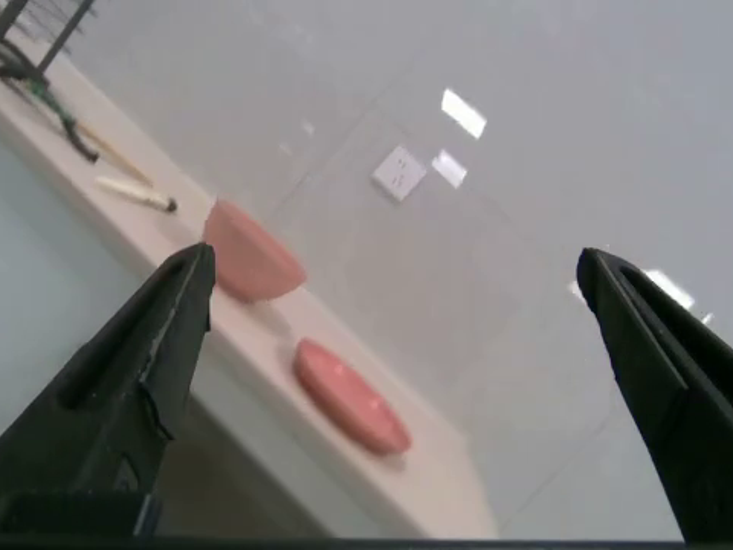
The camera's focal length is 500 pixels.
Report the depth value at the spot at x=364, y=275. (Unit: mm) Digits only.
1072
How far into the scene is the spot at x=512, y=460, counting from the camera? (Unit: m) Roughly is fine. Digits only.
1.03
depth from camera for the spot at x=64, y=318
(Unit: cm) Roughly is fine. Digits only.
50
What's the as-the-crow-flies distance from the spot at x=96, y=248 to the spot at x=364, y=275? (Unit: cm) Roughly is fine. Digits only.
63
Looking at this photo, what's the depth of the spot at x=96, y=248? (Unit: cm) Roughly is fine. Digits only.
50
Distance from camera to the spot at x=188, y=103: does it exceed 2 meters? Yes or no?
No.
